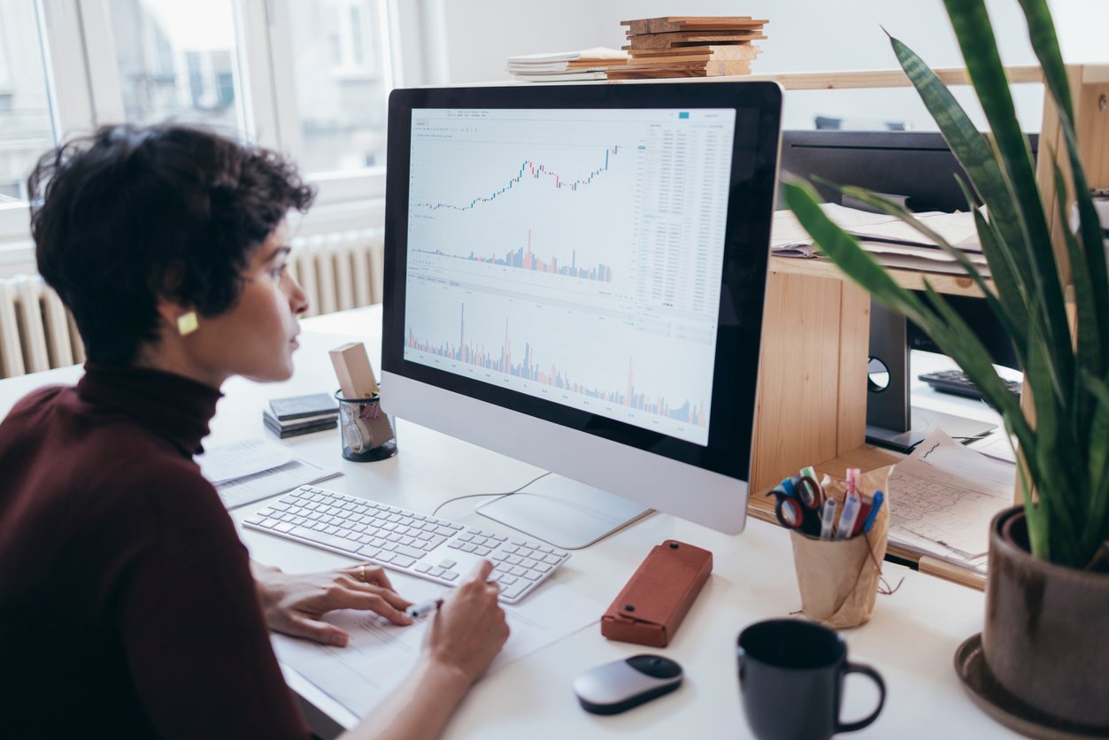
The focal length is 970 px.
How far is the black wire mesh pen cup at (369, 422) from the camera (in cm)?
131.2
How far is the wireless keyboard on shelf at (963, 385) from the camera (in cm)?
159.3
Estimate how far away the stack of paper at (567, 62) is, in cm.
128.0
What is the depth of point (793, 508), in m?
0.857
